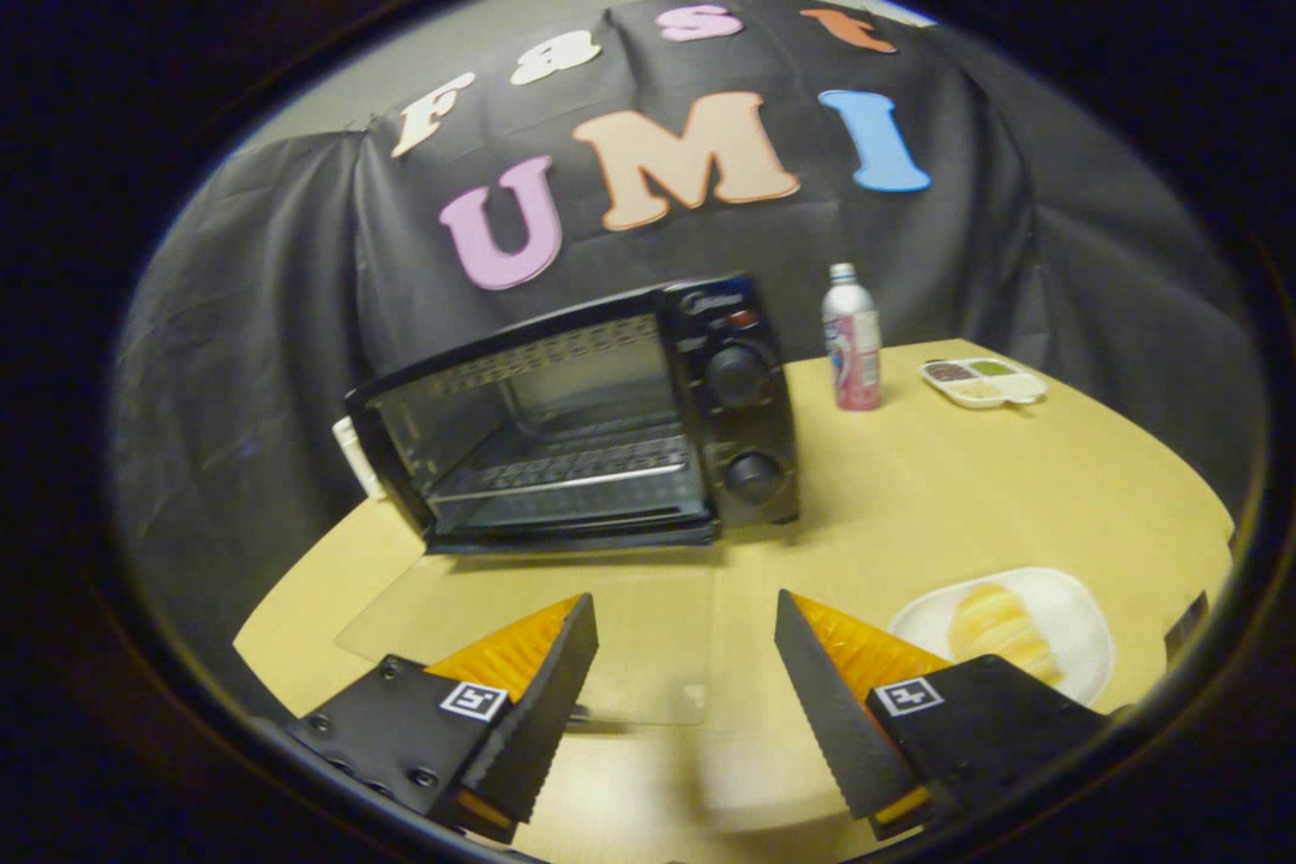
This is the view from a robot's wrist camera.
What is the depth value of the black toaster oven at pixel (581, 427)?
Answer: 447 mm
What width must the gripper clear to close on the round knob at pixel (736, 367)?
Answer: 32 mm
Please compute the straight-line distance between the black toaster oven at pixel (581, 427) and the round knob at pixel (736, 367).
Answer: 295 mm
